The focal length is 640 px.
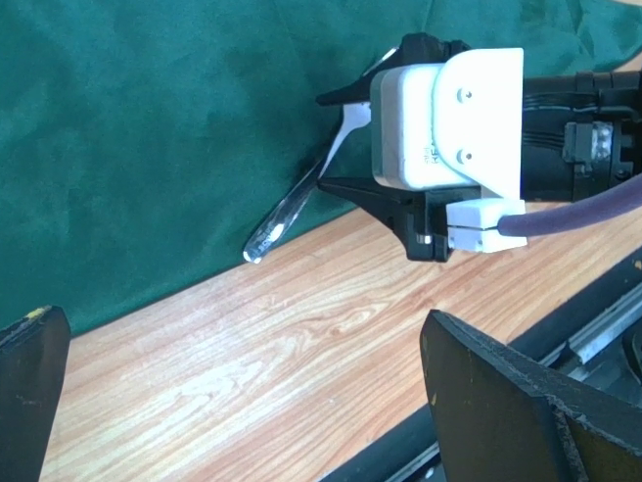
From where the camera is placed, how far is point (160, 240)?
335mm

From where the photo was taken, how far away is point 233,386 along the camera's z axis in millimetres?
355

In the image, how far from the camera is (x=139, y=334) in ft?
1.076

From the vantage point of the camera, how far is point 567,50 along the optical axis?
20.18 inches

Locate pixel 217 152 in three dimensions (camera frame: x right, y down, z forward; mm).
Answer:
(-59, -50, 356)

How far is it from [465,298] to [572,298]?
110mm

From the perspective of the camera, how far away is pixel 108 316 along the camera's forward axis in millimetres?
318

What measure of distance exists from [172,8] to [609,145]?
0.230 meters

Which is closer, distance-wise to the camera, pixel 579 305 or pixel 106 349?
pixel 106 349

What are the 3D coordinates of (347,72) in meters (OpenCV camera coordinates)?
(0.016, -0.106, 0.405)

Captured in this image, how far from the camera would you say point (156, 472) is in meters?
0.329

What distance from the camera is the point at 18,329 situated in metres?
0.118

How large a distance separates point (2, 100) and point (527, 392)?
288mm

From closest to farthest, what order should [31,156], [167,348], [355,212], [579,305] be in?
[31,156] → [167,348] → [355,212] → [579,305]

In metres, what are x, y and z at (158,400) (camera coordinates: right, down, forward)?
(-0.087, 0.085, 0.331)

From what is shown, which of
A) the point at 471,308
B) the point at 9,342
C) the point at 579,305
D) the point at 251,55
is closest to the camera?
the point at 9,342

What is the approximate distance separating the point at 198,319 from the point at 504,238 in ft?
0.576

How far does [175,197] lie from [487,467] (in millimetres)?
261

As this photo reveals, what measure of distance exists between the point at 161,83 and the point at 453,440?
27.1 cm

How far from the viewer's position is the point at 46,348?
12.7 centimetres

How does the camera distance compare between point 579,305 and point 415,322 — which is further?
point 579,305

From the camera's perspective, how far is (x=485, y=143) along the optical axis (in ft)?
0.719

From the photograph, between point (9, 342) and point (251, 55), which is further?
point (251, 55)
